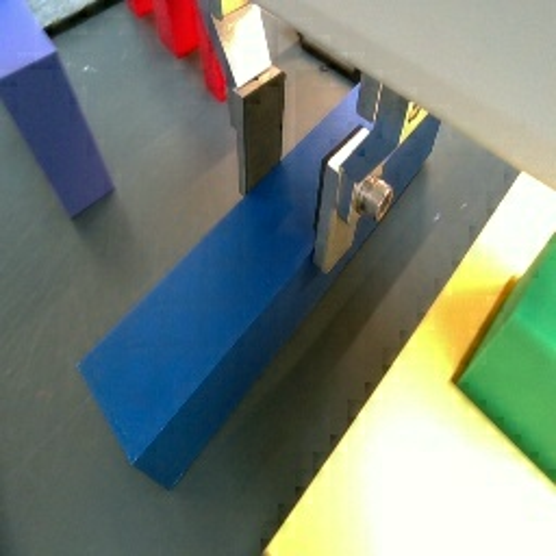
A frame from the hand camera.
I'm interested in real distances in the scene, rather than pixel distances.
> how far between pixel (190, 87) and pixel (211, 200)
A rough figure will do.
9 cm.
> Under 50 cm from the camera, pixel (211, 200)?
Yes.
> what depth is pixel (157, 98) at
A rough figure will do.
25 cm.
